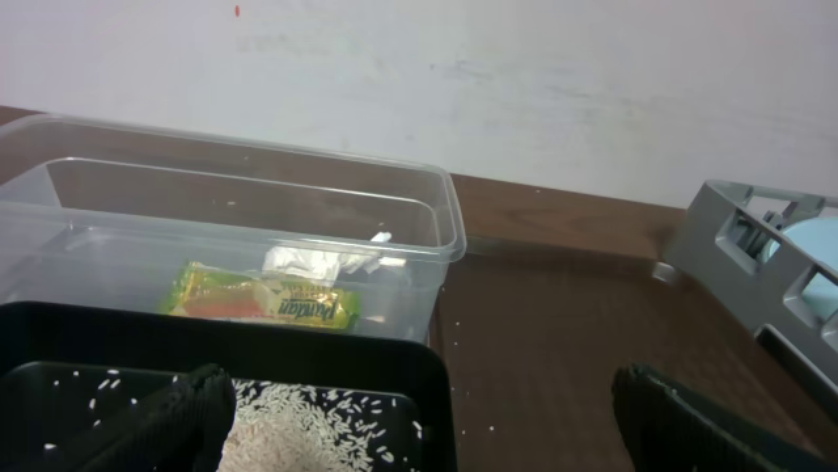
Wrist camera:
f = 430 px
teleop check: sideways distance from claw to the black tray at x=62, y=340? (in inches)
8.6 left
